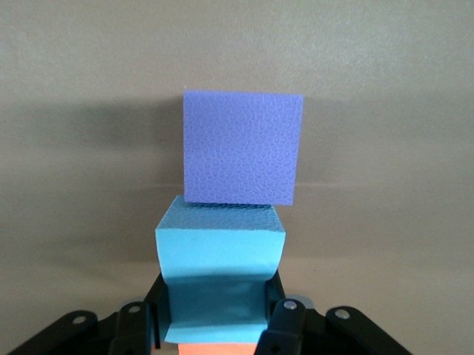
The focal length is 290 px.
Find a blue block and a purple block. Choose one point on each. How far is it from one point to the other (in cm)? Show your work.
Blue block: pixel (219, 251), depth ≈ 13.3 cm
Purple block: pixel (242, 134), depth ≈ 13.9 cm
Difference across the image ≈ 5.6 cm
Depth difference = 13.9 - 13.3 = 0.6 cm
Straight-line distance = √(difference across the image² + depth difference²) = √(5.6² + 0.6²) = 5.6 cm
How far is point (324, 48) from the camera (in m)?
0.185
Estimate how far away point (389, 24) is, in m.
0.181
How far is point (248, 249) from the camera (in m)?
0.133
